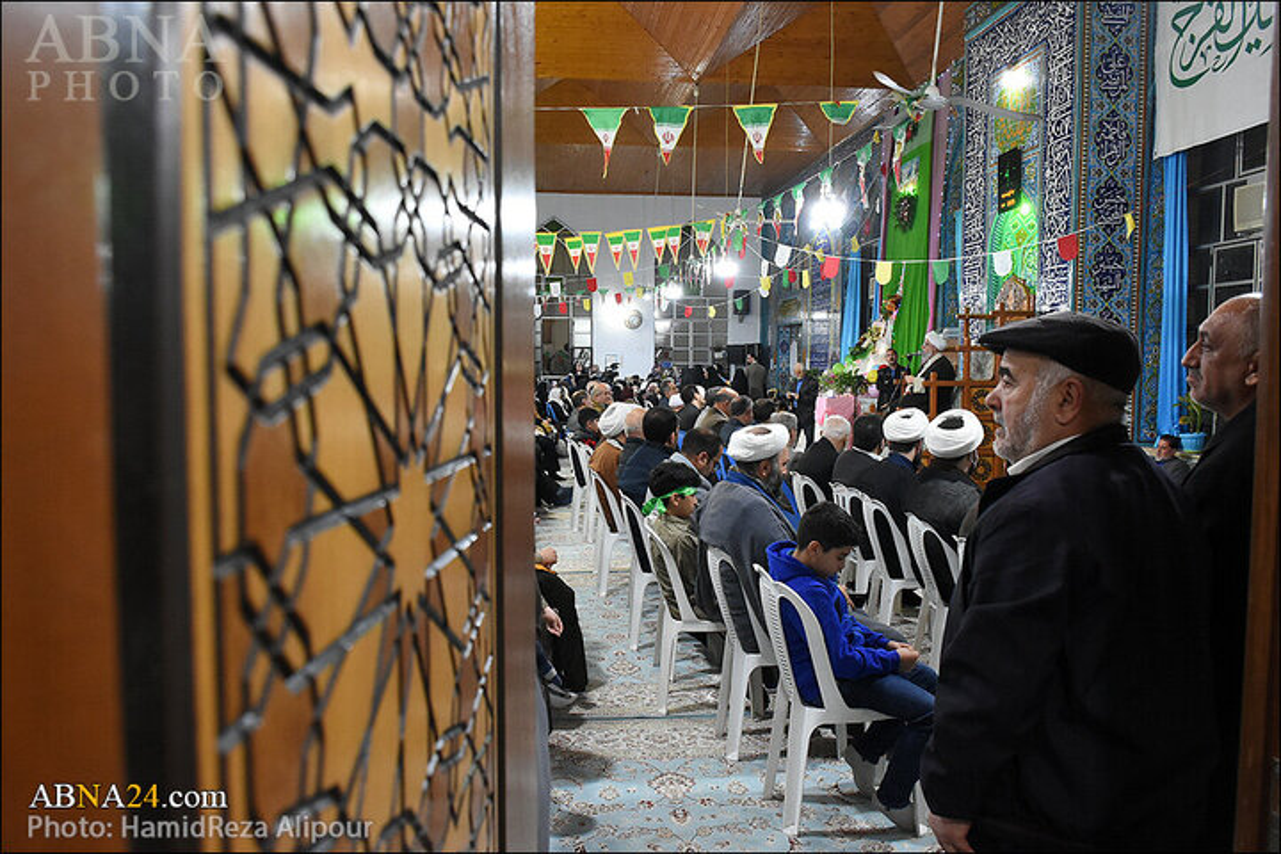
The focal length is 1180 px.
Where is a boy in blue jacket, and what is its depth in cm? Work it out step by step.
Pixel: (856, 662)
Edges: (803, 516), (913, 829)
Apparent size = sqrt((913 - 803)^2 + (829 - 516)^2) = 332 px
Real size: about 108.0 cm
Distance from the camera = focal length * real size / apparent size = 1180 * 108.0 / 332 = 383.9 cm
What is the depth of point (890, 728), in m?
3.86
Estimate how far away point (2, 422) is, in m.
1.08
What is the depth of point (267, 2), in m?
1.10
